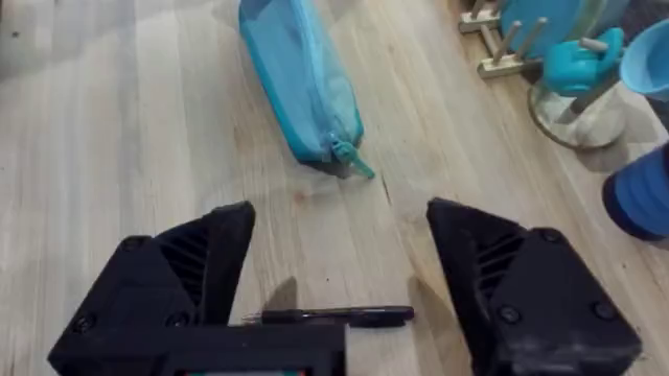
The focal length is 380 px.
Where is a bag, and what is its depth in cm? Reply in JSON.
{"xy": [289, 43], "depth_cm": 36.3}
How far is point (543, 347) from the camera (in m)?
0.099
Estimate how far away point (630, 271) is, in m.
0.351
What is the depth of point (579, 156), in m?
0.396
